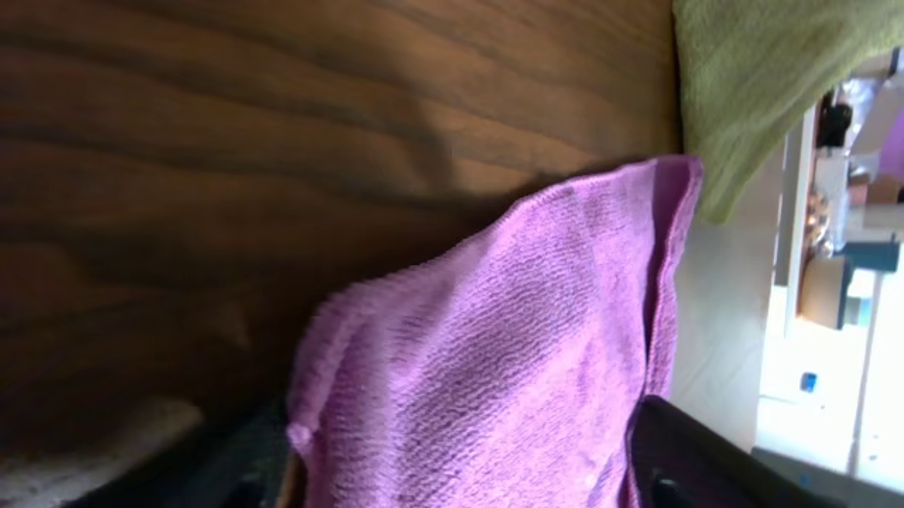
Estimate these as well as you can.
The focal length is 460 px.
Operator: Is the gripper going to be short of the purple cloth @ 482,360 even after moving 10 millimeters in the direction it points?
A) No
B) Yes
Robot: B
